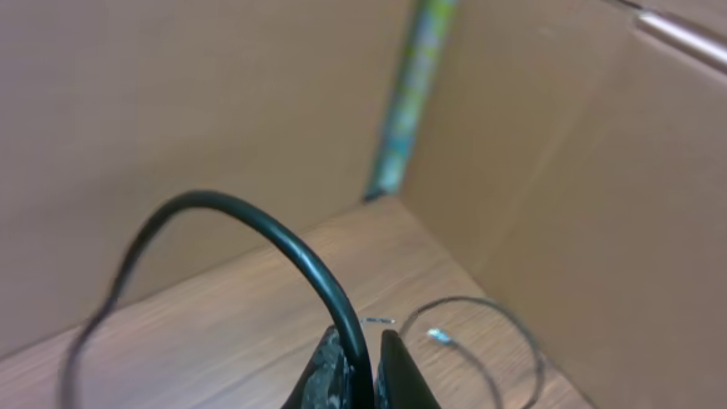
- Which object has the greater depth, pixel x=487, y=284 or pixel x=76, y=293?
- Pixel x=487, y=284
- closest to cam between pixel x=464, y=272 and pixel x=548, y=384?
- Pixel x=548, y=384
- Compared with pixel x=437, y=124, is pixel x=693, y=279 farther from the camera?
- No
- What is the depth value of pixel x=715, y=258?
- 0.369 m
